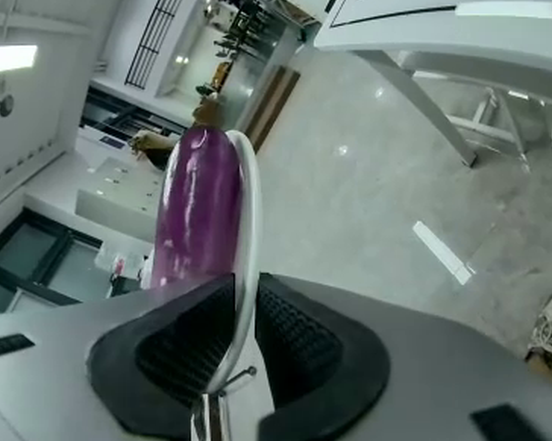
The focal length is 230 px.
The spot at pixel (370,115) is at a depth of 1340 mm.
As the crow flies, the spot at pixel (304,267) to the eggplant near (197,211) is 1483 mm.
Along the optical axis, the spot at pixel (304,267) lies beyond the spot at pixel (399,291) by 590 mm.
Of the spot at pixel (207,337) and the spot at pixel (398,96), the one in front from the camera's view is the spot at pixel (207,337).
